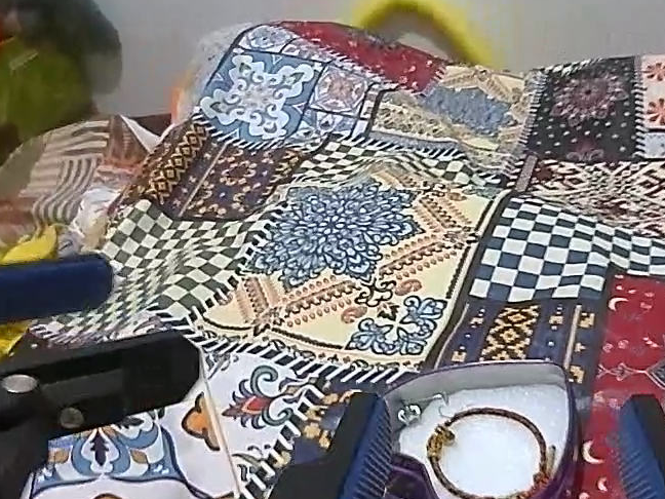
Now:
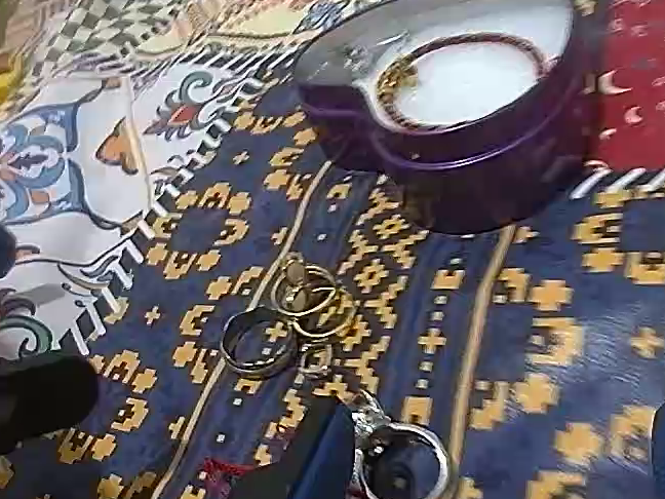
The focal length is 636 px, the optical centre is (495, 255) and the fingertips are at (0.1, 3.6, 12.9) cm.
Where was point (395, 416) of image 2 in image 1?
out of view
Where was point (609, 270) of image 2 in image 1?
out of view
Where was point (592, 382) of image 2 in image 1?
out of view
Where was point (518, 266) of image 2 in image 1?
out of view
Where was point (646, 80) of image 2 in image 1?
[614, 454]
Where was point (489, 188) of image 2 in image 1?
out of view
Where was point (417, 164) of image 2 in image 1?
out of view
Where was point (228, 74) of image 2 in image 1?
[291, 374]
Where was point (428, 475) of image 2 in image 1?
out of view
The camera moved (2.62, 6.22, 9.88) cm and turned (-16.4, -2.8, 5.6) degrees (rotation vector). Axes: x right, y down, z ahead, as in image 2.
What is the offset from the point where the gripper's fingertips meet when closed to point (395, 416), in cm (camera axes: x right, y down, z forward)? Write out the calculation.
Same point in image 1: out of view, so can't triangulate
Estimated depth ≈ 14.5 cm
Right of the camera ≈ -2.4 cm
Down from the camera ≈ 3.8 cm
Offset = (right, down, depth) − fingertips = (-2.4, 3.8, 14.5) − (0.1, 3.6, 12.9) = (-2.5, 0.2, 1.6) cm
If I closed now, would that point be between the fingertips? maybe
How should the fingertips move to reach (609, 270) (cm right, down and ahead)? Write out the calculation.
Same point in image 1: out of view, so can't triangulate
Estimated depth ≈ 15.1 cm
Right of the camera = (x − centre x) × depth ÷ focal length = (609 − 495) × 15.1 ÷ 636 = 2.7 cm
Down from the camera = (y − centre y) × depth ÷ focal length = (270 − 255) × 15.1 ÷ 636 = 0.4 cm
Offset = (right, down, depth) − fingertips = (2.7, 0.4, 15.1) − (0.1, 3.6, 12.9) = (2.6, -3.2, 2.2) cm
If I closed now, would that point be between the fingertips? no
